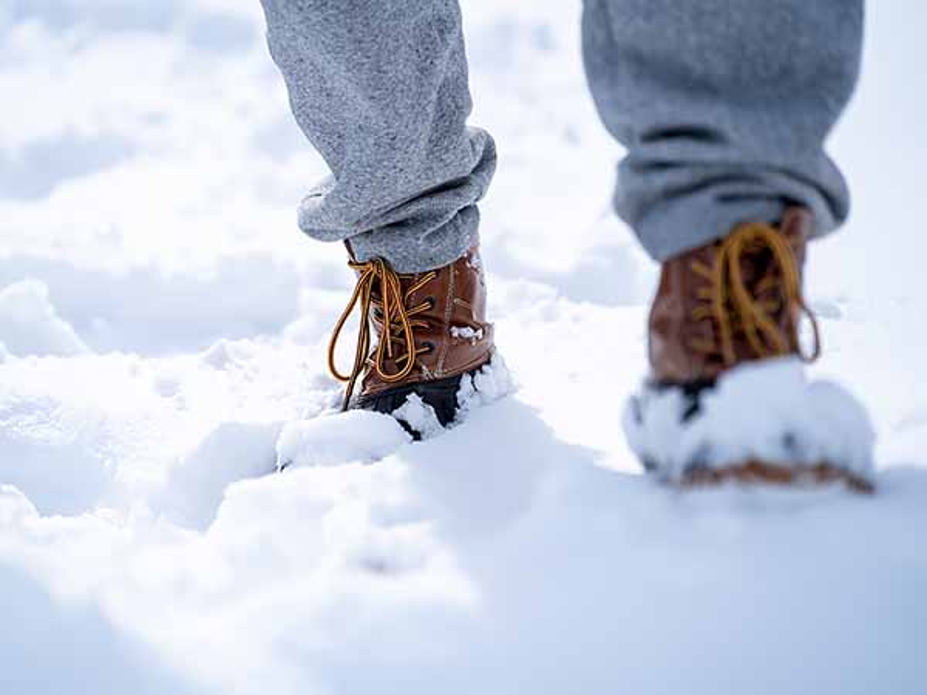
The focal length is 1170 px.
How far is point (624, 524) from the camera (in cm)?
83.8
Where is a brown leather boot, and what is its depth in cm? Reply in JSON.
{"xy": [734, 328], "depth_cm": 87.1}
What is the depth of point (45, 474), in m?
1.19
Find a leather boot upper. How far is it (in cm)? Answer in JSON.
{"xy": [417, 325], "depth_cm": 116.9}
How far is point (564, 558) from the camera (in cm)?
82.5
